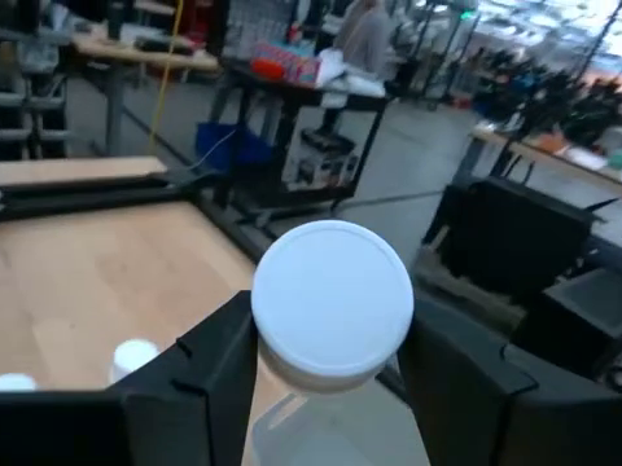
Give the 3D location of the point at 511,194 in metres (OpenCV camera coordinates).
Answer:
(0.896, -0.172, 1.943)

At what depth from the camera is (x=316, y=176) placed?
246.0 centimetres

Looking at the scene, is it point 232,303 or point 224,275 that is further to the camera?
point 224,275

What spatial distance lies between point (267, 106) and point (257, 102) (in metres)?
0.082

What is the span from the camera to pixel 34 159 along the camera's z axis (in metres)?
2.003

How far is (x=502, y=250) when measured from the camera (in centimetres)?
199.7

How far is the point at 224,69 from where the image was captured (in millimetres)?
2273

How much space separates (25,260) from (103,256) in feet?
0.293

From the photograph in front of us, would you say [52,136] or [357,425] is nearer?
[357,425]

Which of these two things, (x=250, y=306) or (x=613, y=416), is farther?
(x=250, y=306)

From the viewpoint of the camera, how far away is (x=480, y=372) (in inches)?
2.60

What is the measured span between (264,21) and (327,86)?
634 mm

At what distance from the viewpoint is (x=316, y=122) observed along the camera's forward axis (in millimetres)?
2696

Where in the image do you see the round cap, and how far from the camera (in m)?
(333,300), 0.088 m

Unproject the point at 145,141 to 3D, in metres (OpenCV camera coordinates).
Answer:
(-1.221, -0.672, 2.999)

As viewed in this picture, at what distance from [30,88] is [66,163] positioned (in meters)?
1.545

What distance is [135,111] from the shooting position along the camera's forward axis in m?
3.496

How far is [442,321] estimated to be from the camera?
0.278ft
